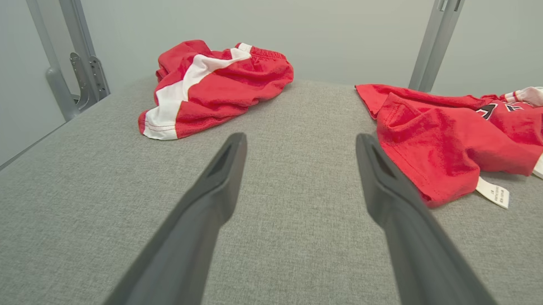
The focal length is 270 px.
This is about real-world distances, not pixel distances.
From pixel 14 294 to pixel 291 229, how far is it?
191 mm

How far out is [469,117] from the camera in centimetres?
28.1

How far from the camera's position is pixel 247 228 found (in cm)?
22.5

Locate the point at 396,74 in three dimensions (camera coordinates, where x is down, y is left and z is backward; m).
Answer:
(-0.210, -0.337, -0.698)

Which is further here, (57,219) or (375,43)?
(375,43)

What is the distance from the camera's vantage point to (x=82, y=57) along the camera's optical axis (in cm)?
79.7

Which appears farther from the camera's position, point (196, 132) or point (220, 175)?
point (196, 132)

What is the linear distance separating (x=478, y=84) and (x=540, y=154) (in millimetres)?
515

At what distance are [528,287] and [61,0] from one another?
3.346 ft

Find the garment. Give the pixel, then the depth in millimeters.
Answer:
(455, 141), 262 millimeters

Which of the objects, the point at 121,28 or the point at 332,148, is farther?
the point at 121,28

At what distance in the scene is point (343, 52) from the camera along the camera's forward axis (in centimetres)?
68.3

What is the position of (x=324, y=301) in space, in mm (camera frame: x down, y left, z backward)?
(99, -35, -187)

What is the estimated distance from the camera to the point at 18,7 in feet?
1.955

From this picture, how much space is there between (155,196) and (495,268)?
27.9 centimetres

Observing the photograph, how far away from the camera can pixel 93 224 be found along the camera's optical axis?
22.9 centimetres

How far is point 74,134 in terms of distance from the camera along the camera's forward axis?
32.2cm

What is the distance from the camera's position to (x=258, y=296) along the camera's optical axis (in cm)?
18.9
